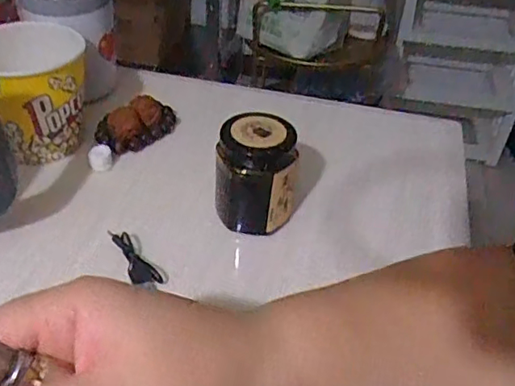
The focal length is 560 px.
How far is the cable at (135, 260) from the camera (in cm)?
43.7
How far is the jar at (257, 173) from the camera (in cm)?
45.6
